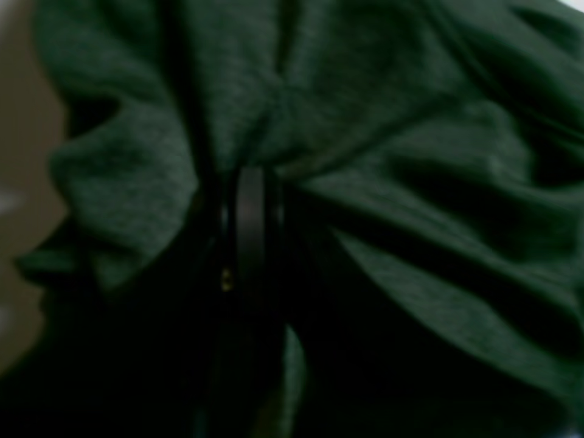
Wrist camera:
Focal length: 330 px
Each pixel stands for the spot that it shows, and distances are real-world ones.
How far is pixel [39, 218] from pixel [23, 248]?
0.013 meters
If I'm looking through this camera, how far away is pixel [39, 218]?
Approximately 0.115 meters.
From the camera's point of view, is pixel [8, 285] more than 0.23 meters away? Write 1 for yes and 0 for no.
0
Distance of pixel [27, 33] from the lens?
About 0.110 meters.
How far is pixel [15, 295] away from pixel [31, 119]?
My estimate is 0.066 meters.
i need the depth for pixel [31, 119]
Roughly 0.113 meters.
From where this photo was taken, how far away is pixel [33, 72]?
0.112 meters, roughly.
